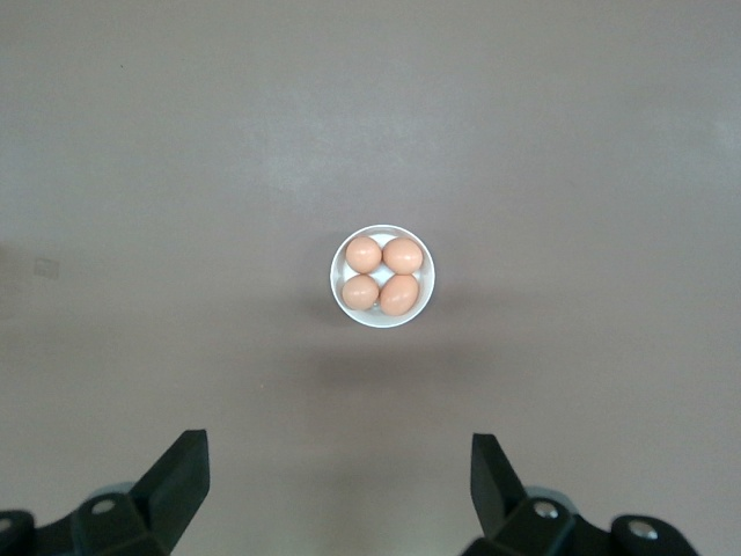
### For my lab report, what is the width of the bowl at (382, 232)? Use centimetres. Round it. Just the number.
12

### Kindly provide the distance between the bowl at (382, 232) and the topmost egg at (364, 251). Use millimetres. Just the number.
44

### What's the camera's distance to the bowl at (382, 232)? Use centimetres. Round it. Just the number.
53

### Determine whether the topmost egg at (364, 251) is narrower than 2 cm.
No.

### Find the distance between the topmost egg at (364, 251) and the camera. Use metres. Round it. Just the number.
0.50

